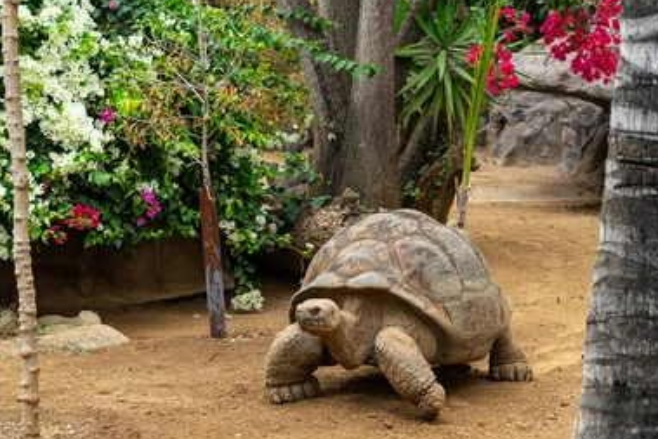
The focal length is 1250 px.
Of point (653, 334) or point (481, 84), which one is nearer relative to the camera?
point (653, 334)

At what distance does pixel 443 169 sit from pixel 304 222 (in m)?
1.37

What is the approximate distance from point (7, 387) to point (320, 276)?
1.76 metres

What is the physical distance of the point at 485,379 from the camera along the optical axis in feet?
22.9

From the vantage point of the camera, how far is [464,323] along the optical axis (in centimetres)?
629

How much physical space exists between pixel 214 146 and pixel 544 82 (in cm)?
545

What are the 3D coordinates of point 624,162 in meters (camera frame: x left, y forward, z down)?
(-0.71, 3.02, -0.14)

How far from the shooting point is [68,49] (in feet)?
27.2

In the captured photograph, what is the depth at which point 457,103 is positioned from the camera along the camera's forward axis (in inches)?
393

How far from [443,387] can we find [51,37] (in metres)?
3.57

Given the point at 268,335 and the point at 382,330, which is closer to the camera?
the point at 382,330

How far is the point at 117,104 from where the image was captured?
812 cm

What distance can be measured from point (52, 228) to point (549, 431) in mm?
3675

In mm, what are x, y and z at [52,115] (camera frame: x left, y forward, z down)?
(1739, 7968, -655)

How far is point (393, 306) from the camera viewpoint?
20.7 feet

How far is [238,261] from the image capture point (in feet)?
29.7

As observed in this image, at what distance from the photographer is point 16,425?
5.69 m

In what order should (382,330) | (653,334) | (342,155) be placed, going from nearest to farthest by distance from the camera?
(653,334) → (382,330) → (342,155)

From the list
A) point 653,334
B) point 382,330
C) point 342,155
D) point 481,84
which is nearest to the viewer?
point 653,334

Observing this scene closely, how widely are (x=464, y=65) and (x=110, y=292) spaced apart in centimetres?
331

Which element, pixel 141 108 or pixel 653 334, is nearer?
pixel 653 334

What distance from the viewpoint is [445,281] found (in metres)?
6.32

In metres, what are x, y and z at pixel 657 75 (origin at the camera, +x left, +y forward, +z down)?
(-0.79, 3.00, -0.34)
